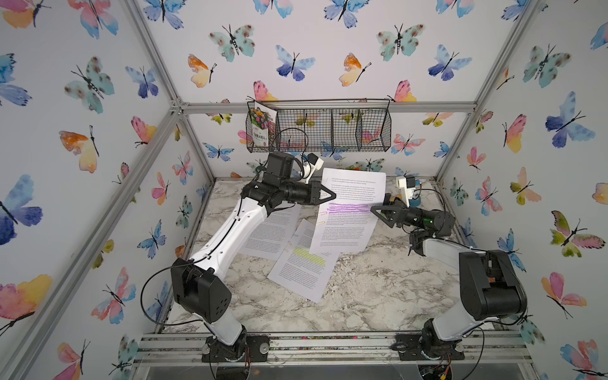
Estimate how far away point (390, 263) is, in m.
0.943
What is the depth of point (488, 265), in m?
0.519
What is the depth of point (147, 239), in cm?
81.5
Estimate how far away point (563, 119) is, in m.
0.632
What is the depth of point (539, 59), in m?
0.706
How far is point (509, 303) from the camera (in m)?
0.459
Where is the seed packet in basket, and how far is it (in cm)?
(262, 117), 89.6 cm
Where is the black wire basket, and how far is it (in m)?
(342, 124), 0.986 m
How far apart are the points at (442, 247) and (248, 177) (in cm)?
97.6
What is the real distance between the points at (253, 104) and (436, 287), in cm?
96.3
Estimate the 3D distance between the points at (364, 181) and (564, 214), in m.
0.531
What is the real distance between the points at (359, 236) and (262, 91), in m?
0.659
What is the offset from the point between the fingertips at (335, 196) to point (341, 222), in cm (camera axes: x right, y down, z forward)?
2.2, 8.1, 3.1
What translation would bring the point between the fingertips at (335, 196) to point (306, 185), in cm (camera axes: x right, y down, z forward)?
-8.4, -3.0, -5.3
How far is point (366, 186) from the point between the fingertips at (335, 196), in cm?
10.4
